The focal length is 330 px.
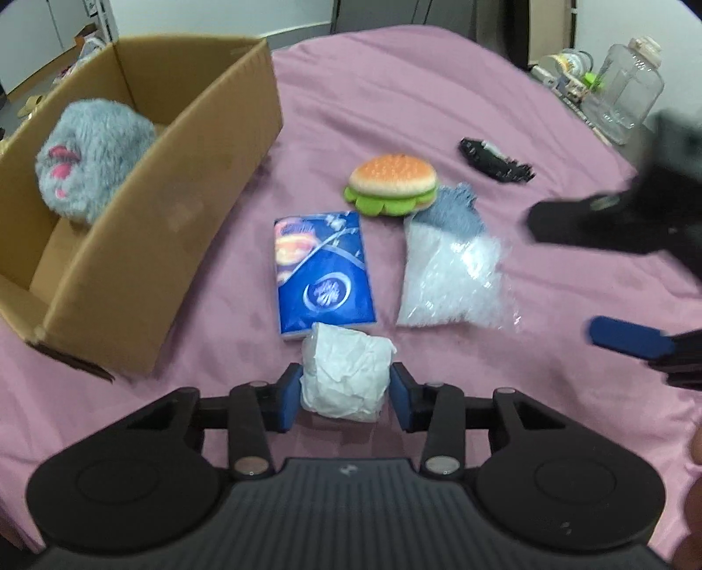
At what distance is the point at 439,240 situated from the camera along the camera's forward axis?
173 mm

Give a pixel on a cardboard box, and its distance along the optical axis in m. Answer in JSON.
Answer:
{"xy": [184, 211], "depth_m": 0.142}

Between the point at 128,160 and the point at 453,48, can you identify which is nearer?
the point at 128,160

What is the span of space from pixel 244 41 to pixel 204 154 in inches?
3.30

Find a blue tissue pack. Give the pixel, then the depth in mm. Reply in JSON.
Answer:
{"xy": [323, 274], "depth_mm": 170}

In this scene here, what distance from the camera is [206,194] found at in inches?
6.09

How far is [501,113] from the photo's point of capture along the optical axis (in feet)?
0.904

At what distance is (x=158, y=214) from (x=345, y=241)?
10.0 cm

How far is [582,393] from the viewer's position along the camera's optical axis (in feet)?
0.548

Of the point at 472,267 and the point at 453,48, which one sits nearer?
the point at 472,267

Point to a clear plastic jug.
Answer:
(630, 88)

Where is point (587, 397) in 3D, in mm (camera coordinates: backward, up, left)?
(-166, -70, -160)

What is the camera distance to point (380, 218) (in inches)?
8.15

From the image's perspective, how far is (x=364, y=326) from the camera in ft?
0.554

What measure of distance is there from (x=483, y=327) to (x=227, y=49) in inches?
9.30

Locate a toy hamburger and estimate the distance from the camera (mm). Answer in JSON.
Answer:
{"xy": [393, 182], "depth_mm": 189}

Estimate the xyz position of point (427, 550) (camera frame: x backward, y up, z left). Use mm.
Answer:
(-38, -40, -12)

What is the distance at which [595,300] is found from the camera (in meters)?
0.200

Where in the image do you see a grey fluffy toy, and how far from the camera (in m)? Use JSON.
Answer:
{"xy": [92, 162], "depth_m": 0.142}

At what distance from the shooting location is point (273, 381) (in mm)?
163

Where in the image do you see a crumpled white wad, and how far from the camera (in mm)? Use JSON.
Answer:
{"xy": [347, 377], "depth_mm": 130}

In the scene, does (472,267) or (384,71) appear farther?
(384,71)

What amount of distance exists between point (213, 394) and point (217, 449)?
0.030 metres
